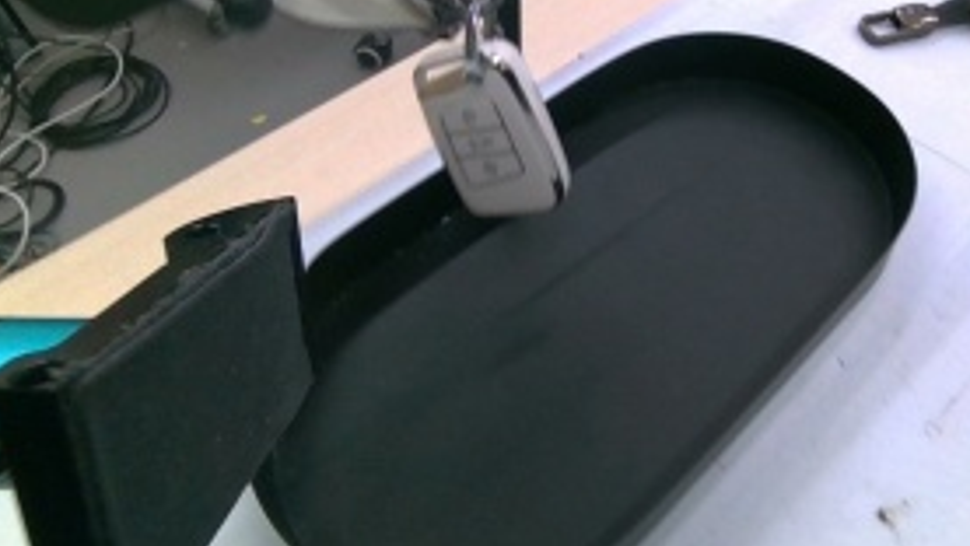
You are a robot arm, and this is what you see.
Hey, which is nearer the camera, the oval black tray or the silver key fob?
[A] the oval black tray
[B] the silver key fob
[B]
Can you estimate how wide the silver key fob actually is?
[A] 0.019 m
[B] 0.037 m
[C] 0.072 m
[B]
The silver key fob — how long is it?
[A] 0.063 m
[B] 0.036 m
[A]
